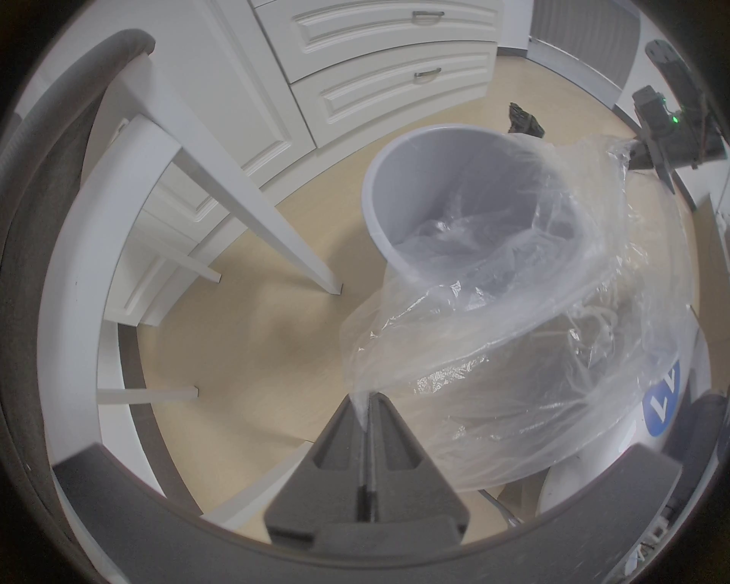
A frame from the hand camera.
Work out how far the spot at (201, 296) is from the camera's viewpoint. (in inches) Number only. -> 19.1
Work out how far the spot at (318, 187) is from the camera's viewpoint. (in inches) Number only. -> 19.7
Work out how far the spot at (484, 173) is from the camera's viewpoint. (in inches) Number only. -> 8.4
